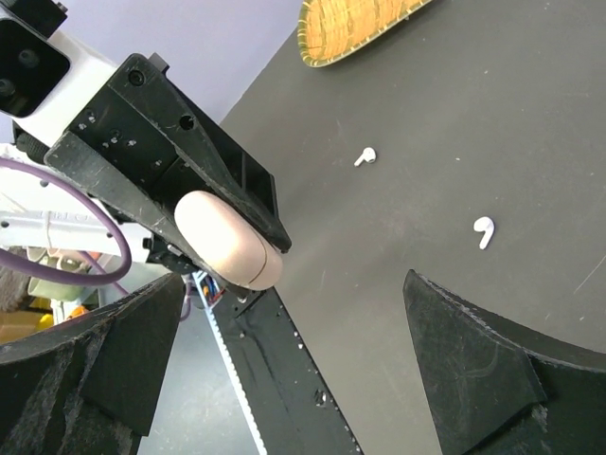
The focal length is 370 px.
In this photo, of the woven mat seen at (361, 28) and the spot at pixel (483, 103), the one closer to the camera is the spot at pixel (483, 103).
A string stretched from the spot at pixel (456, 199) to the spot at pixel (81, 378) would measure 0.395m.
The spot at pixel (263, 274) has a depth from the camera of 0.157m.
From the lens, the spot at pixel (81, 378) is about 0.079m away.
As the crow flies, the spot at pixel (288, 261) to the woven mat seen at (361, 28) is 0.355m.
